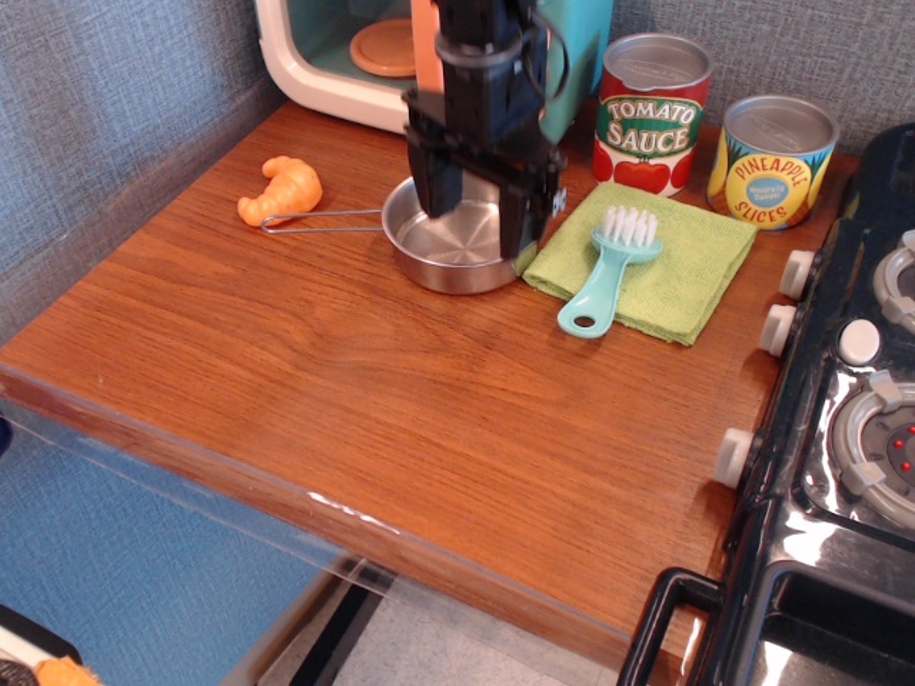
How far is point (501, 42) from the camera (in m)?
0.385
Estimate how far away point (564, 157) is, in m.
0.406
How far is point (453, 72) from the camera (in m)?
0.402
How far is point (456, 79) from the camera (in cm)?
40.3
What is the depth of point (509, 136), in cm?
42.0
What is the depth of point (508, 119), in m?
0.419
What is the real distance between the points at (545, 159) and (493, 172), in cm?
3.6
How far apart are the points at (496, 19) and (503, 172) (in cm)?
7.9
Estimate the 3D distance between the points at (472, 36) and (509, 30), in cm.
2.0
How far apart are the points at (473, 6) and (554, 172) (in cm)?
8.3
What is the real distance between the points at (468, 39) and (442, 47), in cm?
1.3
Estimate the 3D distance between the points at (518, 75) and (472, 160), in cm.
5.1
